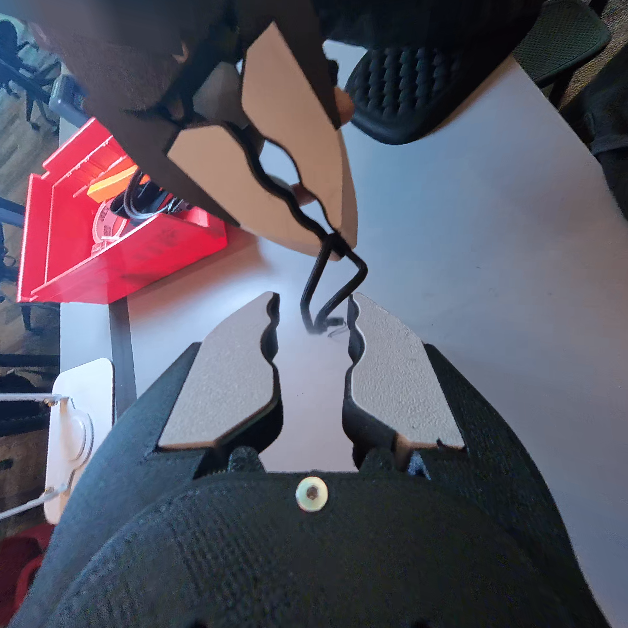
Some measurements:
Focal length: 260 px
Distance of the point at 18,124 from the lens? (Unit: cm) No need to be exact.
294

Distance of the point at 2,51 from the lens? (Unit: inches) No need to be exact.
84

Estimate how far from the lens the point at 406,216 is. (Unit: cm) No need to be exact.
26

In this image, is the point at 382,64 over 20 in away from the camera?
No.

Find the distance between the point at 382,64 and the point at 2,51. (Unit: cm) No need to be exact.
370

